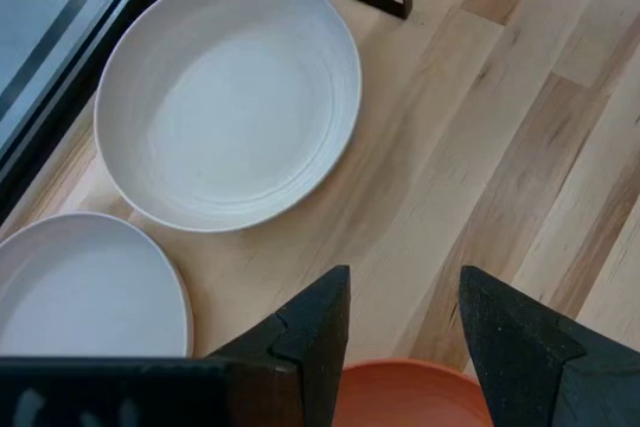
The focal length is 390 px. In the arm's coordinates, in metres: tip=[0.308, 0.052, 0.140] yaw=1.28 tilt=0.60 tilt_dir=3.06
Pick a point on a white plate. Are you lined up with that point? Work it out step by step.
White plate: pixel (231, 84)
Spot straight below the gripper: (422, 299)
Error right in the image ≈ -0.144 m
Error up in the image ≈ 0.166 m
Image right, in the arm's axes = (cos(yaw), sin(yaw)) = (cos(1.28), sin(1.28)) = (0.287, 0.958)
Image up, in the arm's axes = (-sin(yaw), cos(yaw)) = (-0.958, 0.287)
Move = error right * image right + error up * image up = -0.144 * (0.287, 0.958) + 0.166 * (-0.958, 0.287) = (-0.200, -0.090) m
Goal = tip + move = (0.308, 0.052) + (-0.200, -0.090) = (0.108, -0.038) m
Distance to move = sqrt((-0.200)^2 + (-0.090)^2) = 0.219 m
Lined up (within 0.02 m)? 0.219 >= 0.02, so no
